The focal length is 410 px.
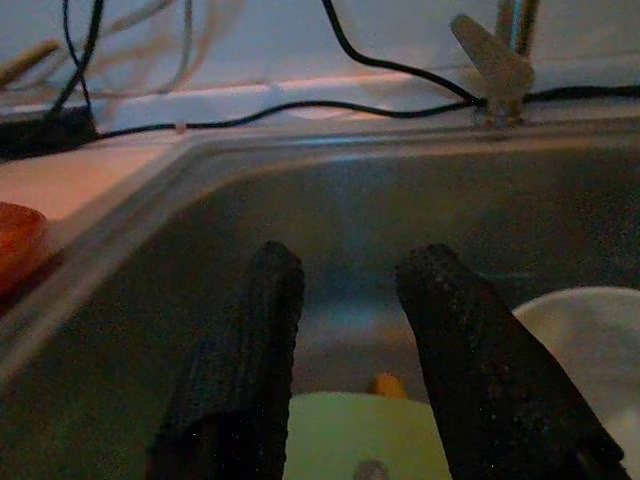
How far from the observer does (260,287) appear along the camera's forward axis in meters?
0.078

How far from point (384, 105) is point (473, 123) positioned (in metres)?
0.081

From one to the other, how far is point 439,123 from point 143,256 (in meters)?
0.253

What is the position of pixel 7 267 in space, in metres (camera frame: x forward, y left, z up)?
(0.167, 0.132, -0.013)

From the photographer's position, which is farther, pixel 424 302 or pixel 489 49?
pixel 489 49

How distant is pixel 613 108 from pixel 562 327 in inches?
7.69

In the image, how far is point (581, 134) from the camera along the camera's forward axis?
0.291 meters

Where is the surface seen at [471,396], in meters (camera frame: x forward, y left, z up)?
(0.065, -0.025, -0.026)

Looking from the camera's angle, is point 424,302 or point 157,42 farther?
point 157,42

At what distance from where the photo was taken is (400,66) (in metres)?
0.320

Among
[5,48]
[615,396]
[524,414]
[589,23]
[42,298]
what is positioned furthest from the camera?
[5,48]

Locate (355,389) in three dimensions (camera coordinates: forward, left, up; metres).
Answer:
(0.307, -0.027, -0.118)

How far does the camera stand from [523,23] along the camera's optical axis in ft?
0.935

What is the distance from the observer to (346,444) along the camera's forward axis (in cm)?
25.2

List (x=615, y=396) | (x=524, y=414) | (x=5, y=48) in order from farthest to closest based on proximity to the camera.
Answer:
(x=5, y=48) → (x=615, y=396) → (x=524, y=414)

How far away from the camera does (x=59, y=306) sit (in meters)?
0.166

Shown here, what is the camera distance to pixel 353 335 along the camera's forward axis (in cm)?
34.8

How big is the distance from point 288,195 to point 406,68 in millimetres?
141

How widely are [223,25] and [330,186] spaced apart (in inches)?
7.23

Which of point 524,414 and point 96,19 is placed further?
point 96,19

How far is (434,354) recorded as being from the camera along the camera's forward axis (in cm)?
8.1

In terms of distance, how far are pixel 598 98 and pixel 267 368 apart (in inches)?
15.64

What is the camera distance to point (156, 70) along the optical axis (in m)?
0.388
